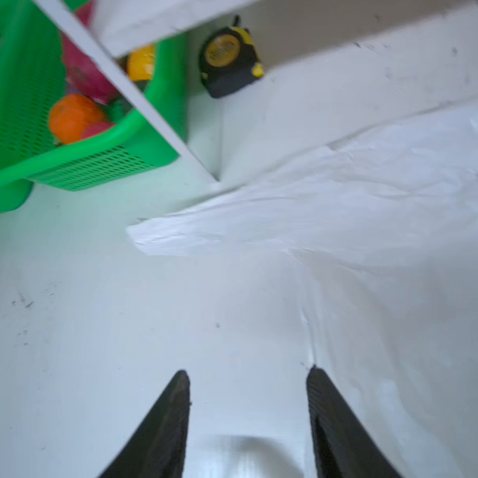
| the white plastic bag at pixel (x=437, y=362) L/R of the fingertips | right |
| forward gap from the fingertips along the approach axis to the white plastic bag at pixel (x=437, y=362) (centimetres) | 6 |
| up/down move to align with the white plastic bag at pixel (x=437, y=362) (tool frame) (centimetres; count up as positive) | -7 |
